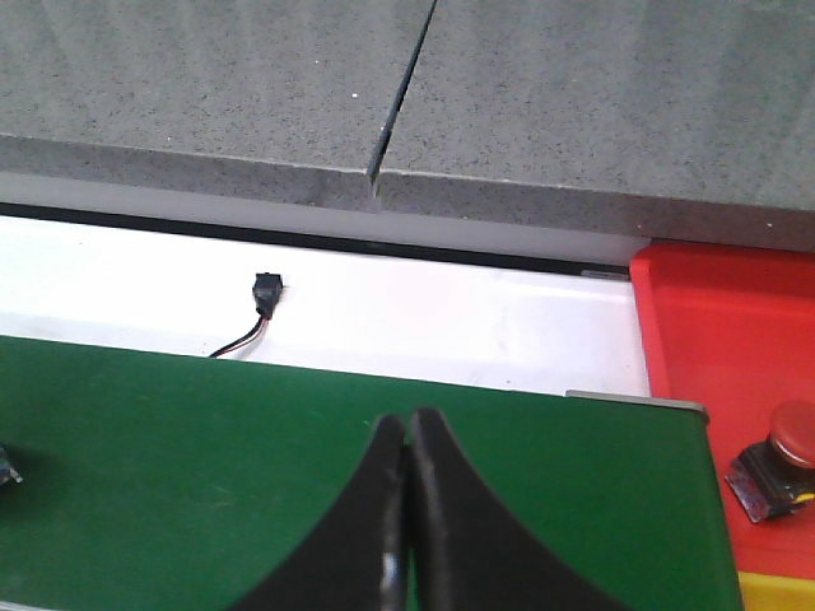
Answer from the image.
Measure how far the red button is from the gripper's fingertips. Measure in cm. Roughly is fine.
31
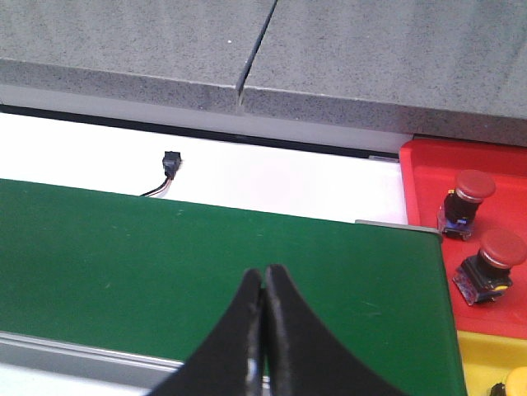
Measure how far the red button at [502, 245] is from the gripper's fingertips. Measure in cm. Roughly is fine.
31
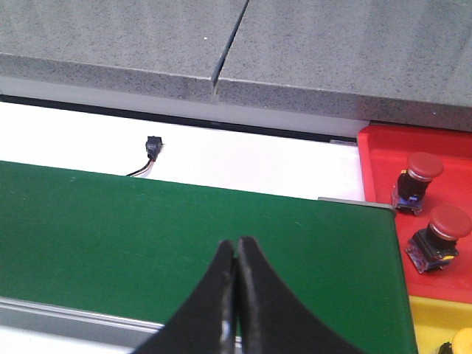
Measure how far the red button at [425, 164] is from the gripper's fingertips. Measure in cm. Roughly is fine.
36
